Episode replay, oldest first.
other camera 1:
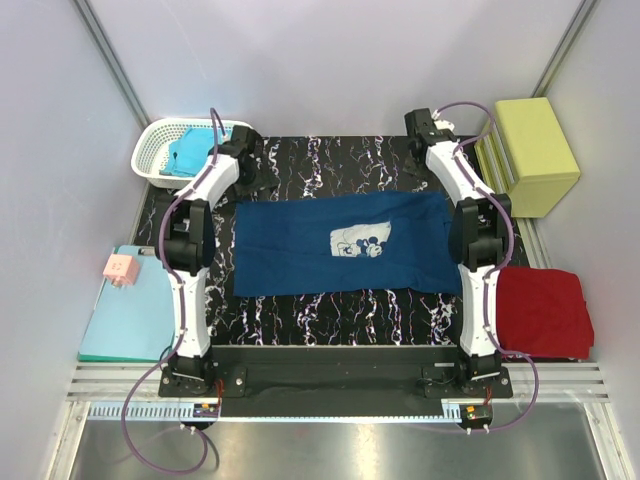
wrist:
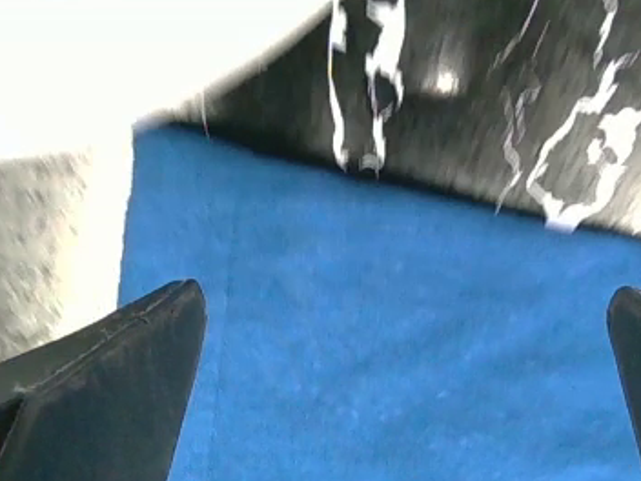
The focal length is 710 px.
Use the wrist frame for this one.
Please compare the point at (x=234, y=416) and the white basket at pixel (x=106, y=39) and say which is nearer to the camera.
The white basket at pixel (x=106, y=39).
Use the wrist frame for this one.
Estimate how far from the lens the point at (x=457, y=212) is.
18.5 cm.
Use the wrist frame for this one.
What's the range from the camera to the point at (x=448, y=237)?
18.8 cm.
